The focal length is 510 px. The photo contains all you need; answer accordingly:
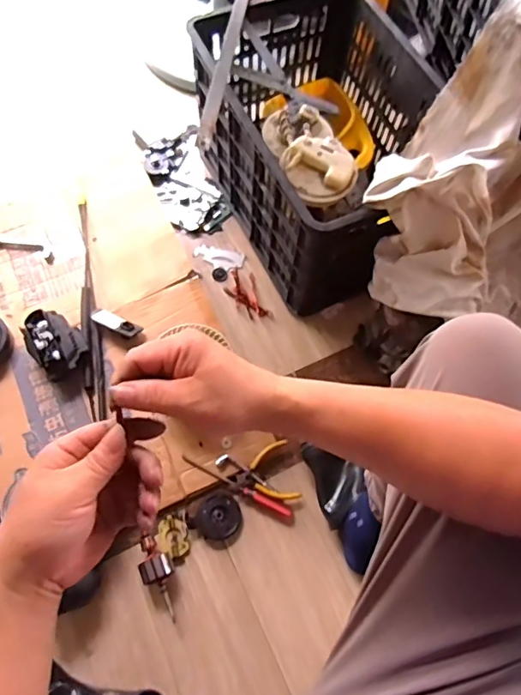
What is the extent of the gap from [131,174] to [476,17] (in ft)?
2.26

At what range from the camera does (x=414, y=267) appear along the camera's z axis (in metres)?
0.75

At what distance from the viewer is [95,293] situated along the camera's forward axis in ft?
3.11

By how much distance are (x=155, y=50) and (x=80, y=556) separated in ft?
4.16

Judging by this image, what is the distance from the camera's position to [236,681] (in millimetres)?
725

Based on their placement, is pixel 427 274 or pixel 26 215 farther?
pixel 26 215

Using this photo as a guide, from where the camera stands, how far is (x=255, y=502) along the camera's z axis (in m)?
0.82

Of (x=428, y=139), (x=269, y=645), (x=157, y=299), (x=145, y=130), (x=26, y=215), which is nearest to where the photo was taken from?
(x=269, y=645)

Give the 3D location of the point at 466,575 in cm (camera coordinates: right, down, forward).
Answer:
(17.2, 19.0, 42.3)

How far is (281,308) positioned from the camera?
978mm

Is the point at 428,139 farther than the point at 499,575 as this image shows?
Yes

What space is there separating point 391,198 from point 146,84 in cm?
80.7

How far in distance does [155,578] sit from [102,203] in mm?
716

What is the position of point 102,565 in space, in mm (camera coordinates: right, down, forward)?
(-239, 330, 768)

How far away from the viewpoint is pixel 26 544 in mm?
315

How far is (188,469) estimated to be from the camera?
32.69 inches

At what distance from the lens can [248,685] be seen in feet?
2.37

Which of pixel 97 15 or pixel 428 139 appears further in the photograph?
pixel 97 15

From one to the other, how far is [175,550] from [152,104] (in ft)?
3.22

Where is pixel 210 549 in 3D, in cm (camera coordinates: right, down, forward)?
(-7.8, 31.6, 79.4)

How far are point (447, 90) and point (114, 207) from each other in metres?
0.64

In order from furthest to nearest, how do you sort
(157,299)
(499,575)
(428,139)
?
(157,299) > (428,139) > (499,575)

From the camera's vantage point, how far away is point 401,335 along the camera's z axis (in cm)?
81.9
